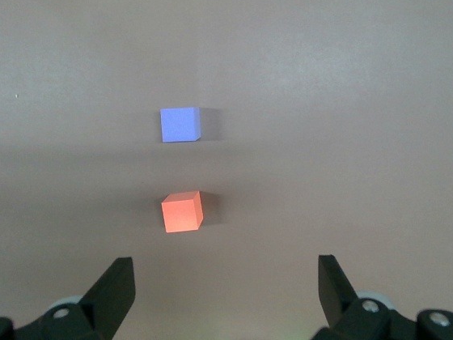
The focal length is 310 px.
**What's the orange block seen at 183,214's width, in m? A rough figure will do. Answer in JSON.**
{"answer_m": 0.07}

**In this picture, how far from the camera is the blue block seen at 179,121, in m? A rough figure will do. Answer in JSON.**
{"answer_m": 0.55}

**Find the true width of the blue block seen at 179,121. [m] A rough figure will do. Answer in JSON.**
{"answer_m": 0.07}

